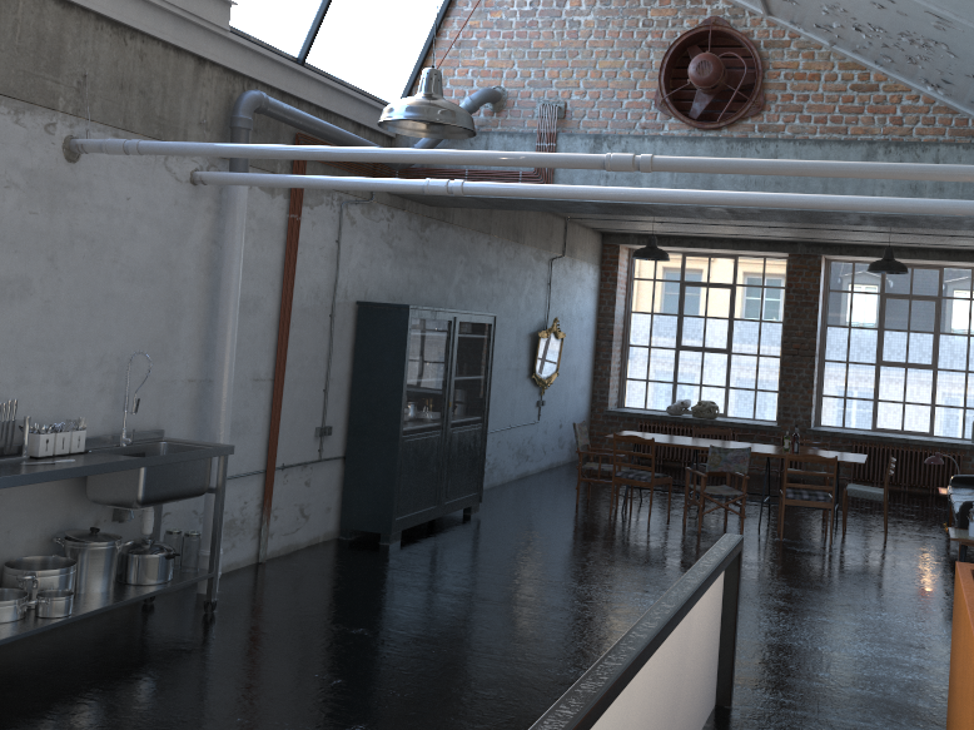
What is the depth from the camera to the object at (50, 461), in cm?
656.1
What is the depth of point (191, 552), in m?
7.726
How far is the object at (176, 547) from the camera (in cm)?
783.3
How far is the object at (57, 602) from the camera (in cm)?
651.1
